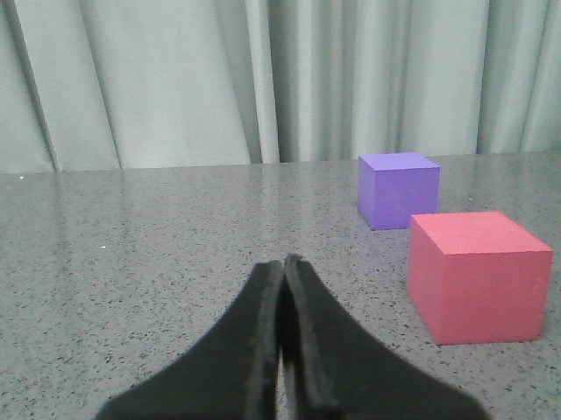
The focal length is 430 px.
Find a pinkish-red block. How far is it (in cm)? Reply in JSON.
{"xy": [478, 277], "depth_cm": 23.7}
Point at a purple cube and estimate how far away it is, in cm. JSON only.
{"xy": [398, 183], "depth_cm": 39.3}
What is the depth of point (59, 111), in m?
0.611
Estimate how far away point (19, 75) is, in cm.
60.0
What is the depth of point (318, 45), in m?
0.608
